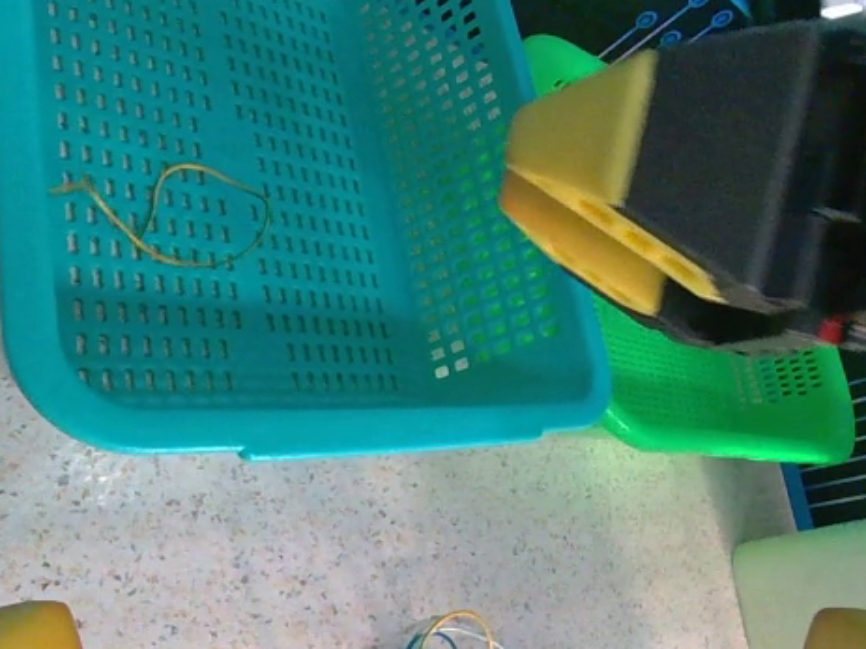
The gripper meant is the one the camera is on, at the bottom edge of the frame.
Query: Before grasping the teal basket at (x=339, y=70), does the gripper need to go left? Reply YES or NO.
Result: YES
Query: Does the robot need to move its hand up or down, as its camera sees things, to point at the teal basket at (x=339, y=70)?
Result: up
